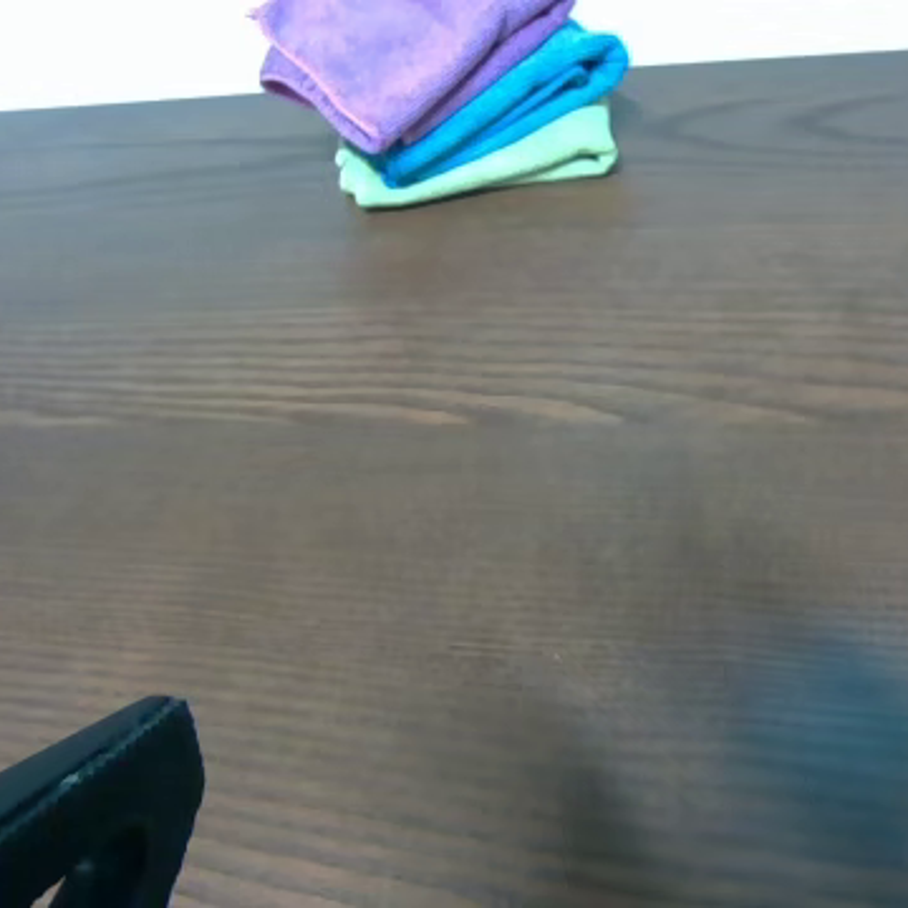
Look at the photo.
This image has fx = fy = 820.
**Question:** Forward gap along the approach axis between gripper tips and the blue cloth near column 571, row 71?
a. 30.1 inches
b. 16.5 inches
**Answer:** b

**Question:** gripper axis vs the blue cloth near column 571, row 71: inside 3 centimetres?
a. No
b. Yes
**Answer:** a

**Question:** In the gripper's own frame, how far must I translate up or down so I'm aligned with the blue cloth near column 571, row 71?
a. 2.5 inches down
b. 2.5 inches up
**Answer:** b

